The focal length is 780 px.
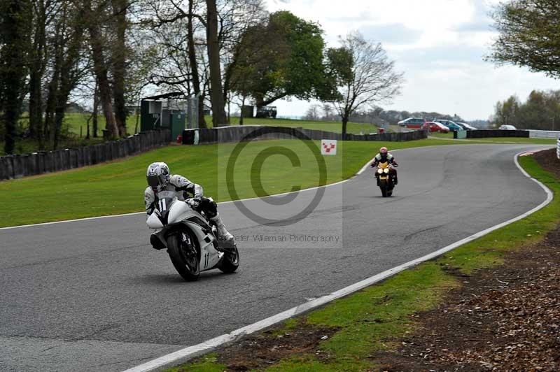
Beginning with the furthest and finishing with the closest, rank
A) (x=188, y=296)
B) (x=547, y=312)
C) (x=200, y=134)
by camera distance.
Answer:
1. (x=200, y=134)
2. (x=188, y=296)
3. (x=547, y=312)

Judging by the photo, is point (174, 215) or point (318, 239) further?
point (318, 239)

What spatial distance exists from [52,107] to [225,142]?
34.8 feet

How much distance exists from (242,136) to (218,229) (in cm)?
3950

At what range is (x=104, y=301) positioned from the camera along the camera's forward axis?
8.59 metres

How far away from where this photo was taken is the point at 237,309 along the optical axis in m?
8.33

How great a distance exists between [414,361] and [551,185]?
23.7 meters

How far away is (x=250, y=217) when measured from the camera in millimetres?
17625

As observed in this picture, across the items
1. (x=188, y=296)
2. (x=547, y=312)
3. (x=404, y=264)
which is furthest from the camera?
(x=404, y=264)

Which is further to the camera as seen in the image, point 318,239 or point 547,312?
point 318,239

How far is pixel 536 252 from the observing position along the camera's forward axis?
1219cm

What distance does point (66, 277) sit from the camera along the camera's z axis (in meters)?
10.0

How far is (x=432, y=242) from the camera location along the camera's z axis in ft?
45.0

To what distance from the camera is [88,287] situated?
9391 millimetres

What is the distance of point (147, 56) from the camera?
49.5m

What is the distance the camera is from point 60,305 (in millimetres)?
8344

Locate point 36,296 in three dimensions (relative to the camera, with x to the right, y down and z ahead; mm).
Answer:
(-2767, 1251, 8812)

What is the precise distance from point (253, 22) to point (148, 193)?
150 feet

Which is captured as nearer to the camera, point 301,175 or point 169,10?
point 301,175

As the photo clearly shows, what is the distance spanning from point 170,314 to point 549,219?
11.6 m

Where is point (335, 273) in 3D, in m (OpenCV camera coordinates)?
(0.76, 1.20, 10.64)

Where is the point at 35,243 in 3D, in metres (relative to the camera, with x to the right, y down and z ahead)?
(-4.17, 0.98, 13.23)

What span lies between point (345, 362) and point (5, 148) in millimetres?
38676
